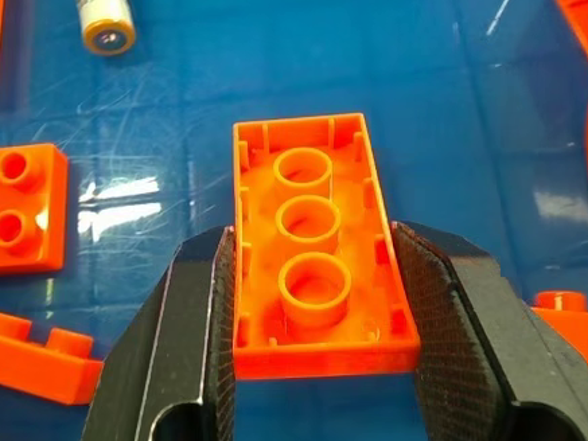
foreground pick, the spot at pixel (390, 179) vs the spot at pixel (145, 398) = spot at pixel (145, 398)
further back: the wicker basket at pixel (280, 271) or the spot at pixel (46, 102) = Not in view.
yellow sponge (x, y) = Not in the image.
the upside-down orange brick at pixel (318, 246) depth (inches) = 3.8
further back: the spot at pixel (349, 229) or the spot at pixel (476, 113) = spot at pixel (476, 113)
